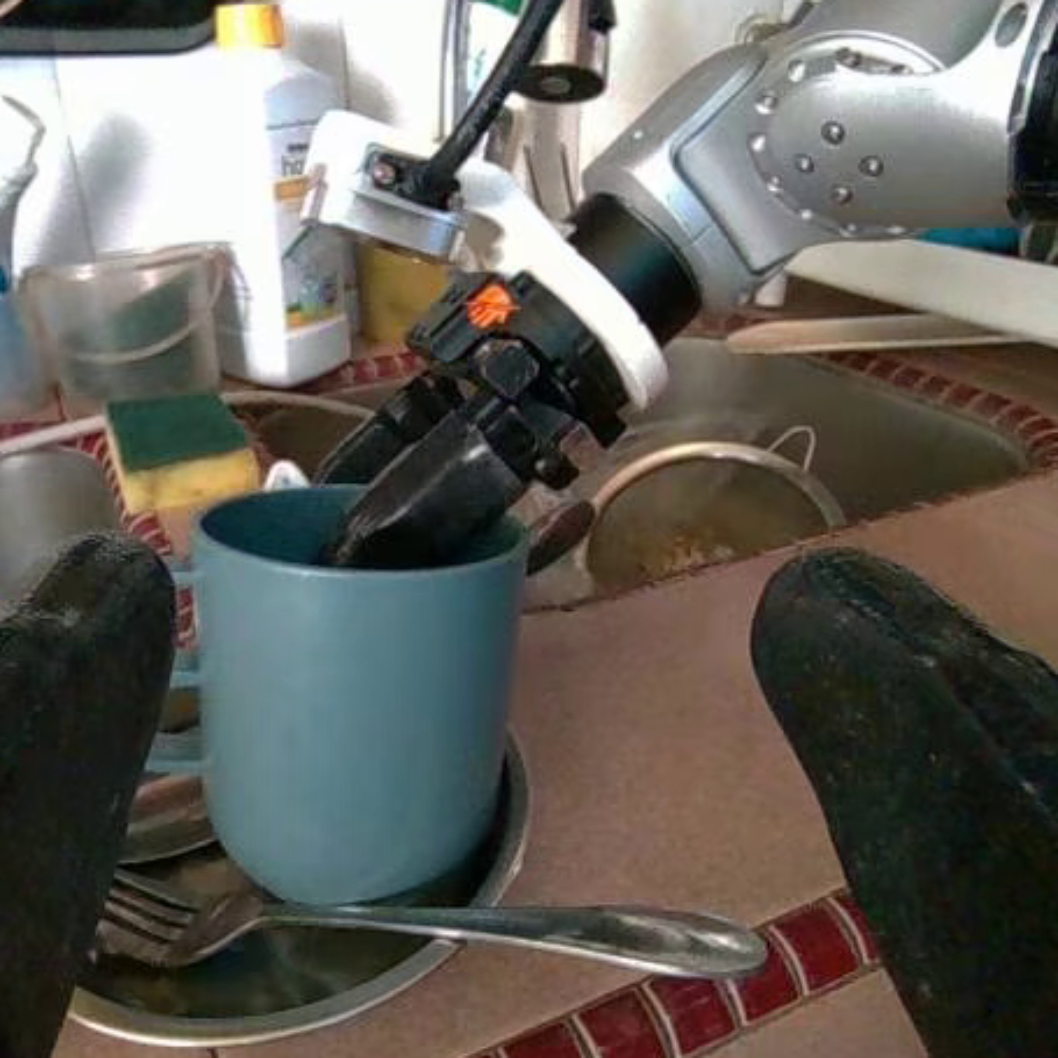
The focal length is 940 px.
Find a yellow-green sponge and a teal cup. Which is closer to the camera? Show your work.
Yellow-green sponge: pixel (184, 454), depth ≈ 46.9 cm
Teal cup: pixel (349, 745), depth ≈ 21.1 cm
Depths: 21.1 < 46.9
Closer: teal cup
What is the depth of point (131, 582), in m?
0.093
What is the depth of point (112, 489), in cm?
51.3
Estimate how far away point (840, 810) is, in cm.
8.6
